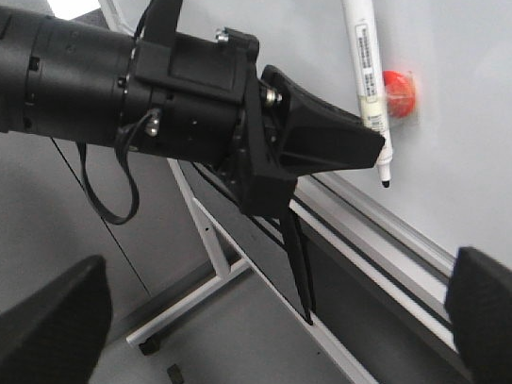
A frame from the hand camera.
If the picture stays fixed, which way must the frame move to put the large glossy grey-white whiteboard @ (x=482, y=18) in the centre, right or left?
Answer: right
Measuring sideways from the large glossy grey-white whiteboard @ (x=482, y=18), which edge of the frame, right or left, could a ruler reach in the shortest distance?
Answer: right
